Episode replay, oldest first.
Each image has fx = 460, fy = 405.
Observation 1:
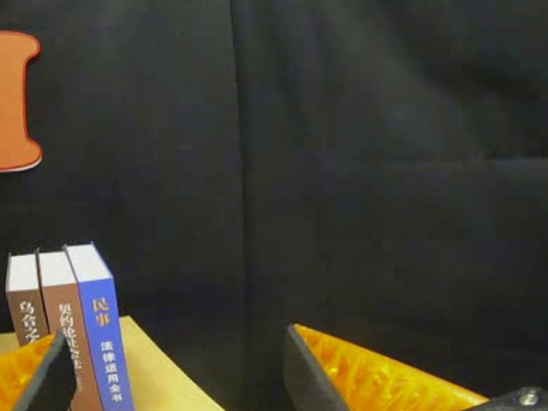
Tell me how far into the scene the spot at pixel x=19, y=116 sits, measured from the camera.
Along the camera's viewing axis, the spot at pixel x=19, y=116 is 83.1 centimetres out.

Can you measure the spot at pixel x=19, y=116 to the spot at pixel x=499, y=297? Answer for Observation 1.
From the spot at pixel x=19, y=116 to the spot at pixel x=499, y=297 it is 103.0 centimetres.

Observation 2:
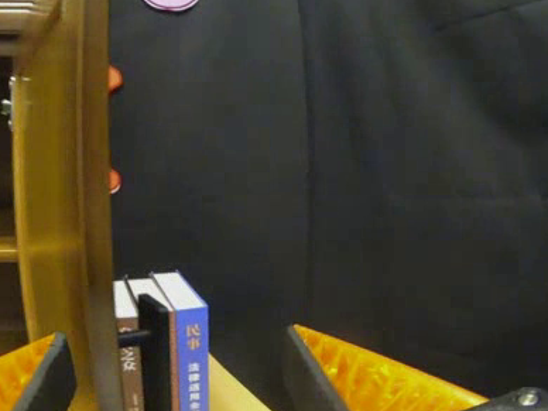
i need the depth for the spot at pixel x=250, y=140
Along the camera's viewing axis, the spot at pixel x=250, y=140 is 110.9 centimetres out.

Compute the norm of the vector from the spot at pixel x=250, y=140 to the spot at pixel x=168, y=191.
A string stretched from the spot at pixel x=250, y=140 to the spot at pixel x=168, y=191 would measure 25.0 centimetres.

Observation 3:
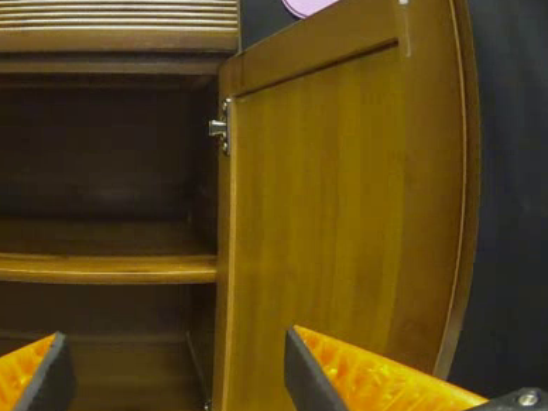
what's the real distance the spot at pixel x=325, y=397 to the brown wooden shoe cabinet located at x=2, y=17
The distance from the spot at pixel x=325, y=397 to the brown wooden shoe cabinet located at x=2, y=17 is 43.4 centimetres.

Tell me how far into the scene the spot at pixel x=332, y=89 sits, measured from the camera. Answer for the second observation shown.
Relative to the camera, the spot at pixel x=332, y=89 sits at a depth of 111.8 centimetres.

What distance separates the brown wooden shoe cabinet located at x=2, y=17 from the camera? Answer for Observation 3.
The camera is separated from the brown wooden shoe cabinet located at x=2, y=17 by 33.5 centimetres.

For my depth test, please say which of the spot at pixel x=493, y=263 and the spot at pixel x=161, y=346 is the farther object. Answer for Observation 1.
Of the spot at pixel x=493, y=263 and the spot at pixel x=161, y=346, the one sitting further away is the spot at pixel x=161, y=346.

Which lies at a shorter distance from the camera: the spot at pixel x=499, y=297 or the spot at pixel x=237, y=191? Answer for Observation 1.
Between the spot at pixel x=499, y=297 and the spot at pixel x=237, y=191, the one that comes first in depth is the spot at pixel x=499, y=297.

